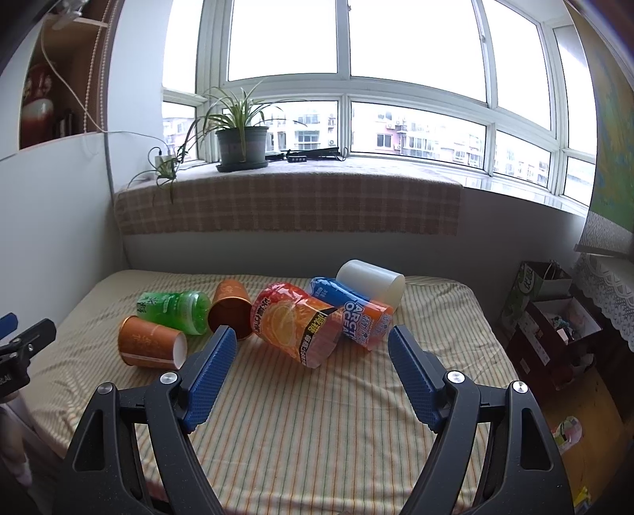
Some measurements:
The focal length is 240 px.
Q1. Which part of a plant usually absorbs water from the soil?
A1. The roots

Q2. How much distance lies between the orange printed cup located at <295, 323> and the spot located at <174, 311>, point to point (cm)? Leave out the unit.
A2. 18.1

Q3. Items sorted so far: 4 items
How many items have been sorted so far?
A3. So far, 4 items have been sorted.

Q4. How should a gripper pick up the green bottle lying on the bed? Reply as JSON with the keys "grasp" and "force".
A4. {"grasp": "around the middle of the body, from the sides", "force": "gentle, so the plastic isn't crushed"}

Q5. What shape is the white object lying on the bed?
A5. A cylinder

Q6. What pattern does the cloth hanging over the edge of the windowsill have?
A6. It has a checked pattern.

